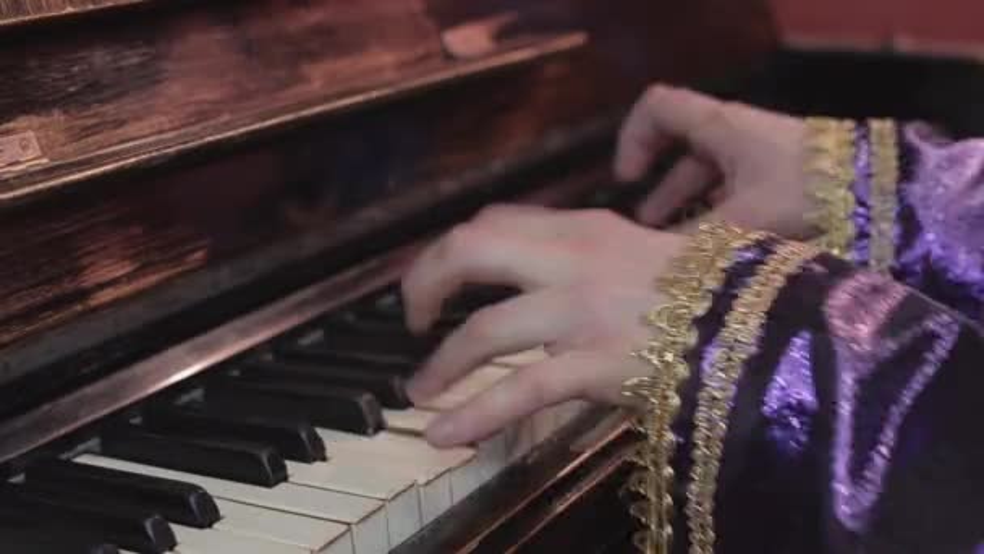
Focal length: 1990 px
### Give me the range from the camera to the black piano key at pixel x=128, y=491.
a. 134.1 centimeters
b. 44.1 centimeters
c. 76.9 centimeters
c. 76.9 centimeters

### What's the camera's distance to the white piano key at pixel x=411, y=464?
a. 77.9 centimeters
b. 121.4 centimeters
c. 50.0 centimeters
a. 77.9 centimeters

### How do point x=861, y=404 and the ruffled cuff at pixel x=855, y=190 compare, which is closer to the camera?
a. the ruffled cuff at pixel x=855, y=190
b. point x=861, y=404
b. point x=861, y=404

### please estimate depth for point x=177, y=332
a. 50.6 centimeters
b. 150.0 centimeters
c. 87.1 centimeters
c. 87.1 centimeters

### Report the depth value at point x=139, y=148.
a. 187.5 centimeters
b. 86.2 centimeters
b. 86.2 centimeters

